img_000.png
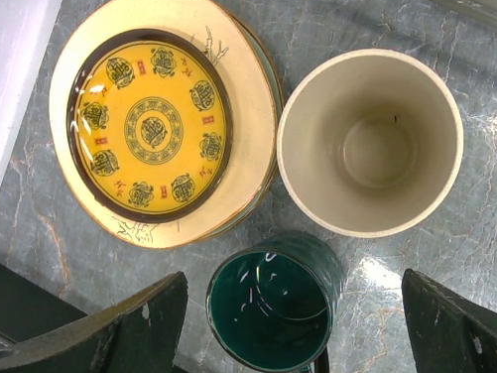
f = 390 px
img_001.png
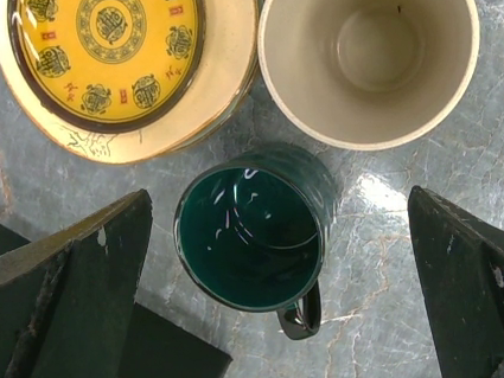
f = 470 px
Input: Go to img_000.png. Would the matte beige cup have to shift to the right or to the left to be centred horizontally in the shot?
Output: Left.
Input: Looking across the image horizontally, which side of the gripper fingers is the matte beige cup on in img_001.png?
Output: Right.
